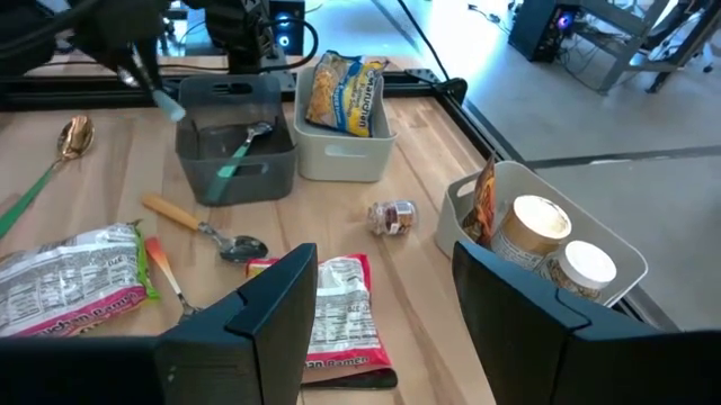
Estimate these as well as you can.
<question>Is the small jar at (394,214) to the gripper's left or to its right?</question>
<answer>For the small jar at (394,214), it's right.</answer>
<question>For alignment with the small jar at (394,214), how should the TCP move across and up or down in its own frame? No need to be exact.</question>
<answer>It's 1 in right and 5 in down in the gripper's frame.</answer>
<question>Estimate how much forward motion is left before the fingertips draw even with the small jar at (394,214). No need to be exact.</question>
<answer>Roughly 12 in.</answer>
